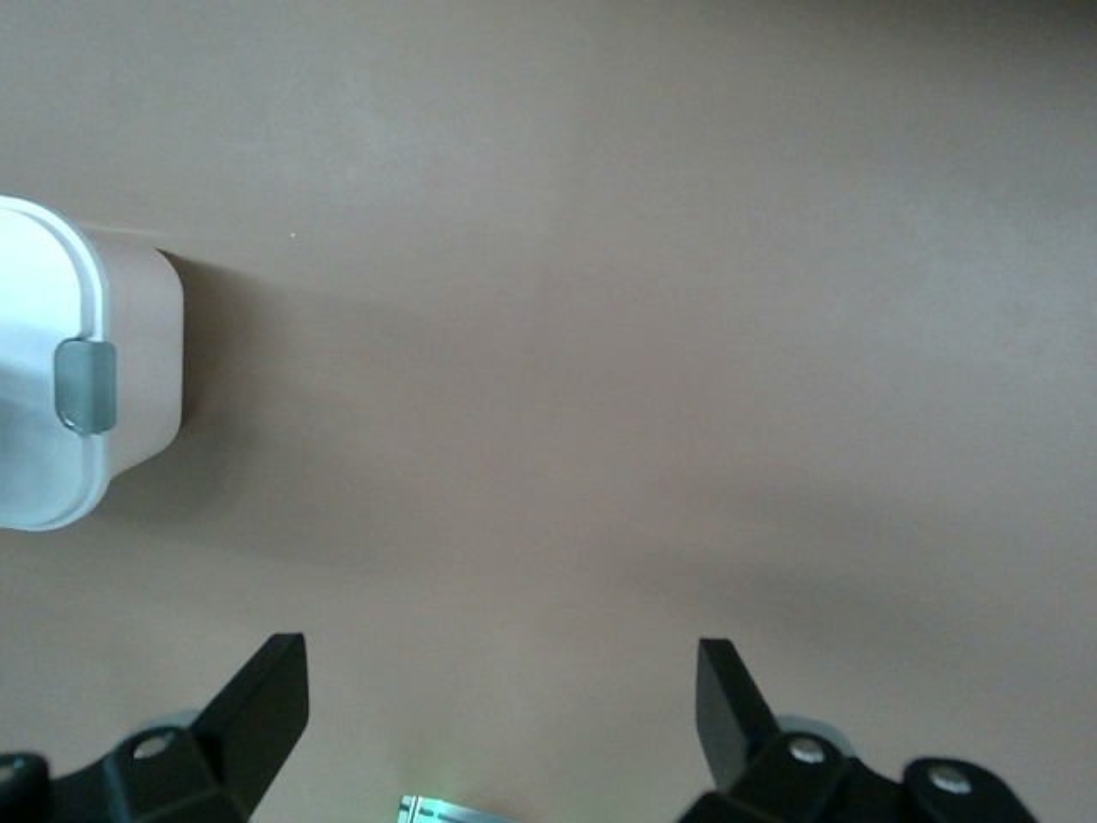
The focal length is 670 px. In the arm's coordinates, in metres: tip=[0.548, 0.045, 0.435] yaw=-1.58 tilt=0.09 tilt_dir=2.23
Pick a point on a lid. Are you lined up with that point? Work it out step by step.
Lid: at (55, 324)
Going straight down, the gripper lands at: (571, 396)
Gap right in the picture ~ -0.337 m
Gap up in the picture ~ 0.074 m
Picture right, in the arm's axes = (cos(yaw), sin(yaw)) = (cos(-1.58), sin(-1.58)) = (-0.009, -1.000)
Picture up, in the arm's axes = (-sin(yaw), cos(yaw)) = (1.000, -0.009)
Move = gap right * picture right + gap up * picture up = -0.337 * (-0.009, -1.000) + 0.074 * (1.000, -0.009) = (0.077, 0.336) m
New position = tip + move = (0.548, 0.045) + (0.077, 0.336) = (0.625, 0.381) m
Distance to move = sqrt(0.077**2 + 0.336**2) = 0.345 m
Lined up (within 0.02 m)? 0.345 >= 0.02, so no
